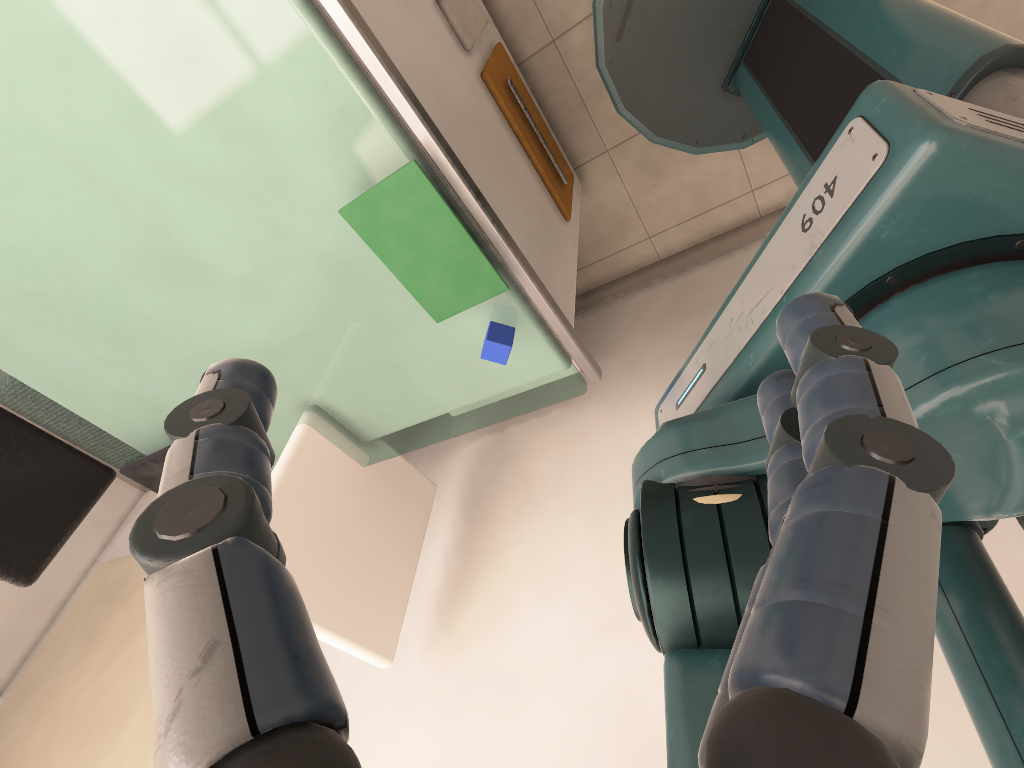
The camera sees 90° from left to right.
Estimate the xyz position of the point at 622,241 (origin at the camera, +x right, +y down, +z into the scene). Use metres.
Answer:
(0.342, -0.441, 1.591)

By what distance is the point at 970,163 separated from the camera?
223mm

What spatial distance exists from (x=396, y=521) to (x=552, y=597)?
394 millimetres

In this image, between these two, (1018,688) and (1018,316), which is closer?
(1018,316)

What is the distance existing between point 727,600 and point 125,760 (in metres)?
1.97

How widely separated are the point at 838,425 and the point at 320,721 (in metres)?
0.08

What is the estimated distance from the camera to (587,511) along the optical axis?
1.16m

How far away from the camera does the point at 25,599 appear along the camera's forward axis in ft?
7.93

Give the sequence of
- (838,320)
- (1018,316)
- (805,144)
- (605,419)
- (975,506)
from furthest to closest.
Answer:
(605,419) → (805,144) → (975,506) → (1018,316) → (838,320)

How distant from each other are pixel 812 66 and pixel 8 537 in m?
2.34

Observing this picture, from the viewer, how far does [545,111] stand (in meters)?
1.35

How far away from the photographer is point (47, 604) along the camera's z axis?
247.7 centimetres

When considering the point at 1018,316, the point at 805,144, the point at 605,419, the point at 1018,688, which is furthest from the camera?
the point at 605,419

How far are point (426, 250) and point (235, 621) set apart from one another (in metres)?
0.71

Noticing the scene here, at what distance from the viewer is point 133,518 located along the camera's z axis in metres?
2.80

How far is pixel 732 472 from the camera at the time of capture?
0.27m

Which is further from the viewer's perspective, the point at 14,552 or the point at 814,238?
the point at 14,552

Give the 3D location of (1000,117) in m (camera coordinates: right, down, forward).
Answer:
(0.240, -0.131, 0.252)

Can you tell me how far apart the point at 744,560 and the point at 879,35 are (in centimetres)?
68.5

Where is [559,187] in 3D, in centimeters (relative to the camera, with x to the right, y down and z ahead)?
(11.0, -45.7, 119.4)

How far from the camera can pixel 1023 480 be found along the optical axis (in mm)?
243

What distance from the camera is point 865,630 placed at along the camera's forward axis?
0.158ft

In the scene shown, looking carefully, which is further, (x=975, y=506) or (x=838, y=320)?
(x=975, y=506)
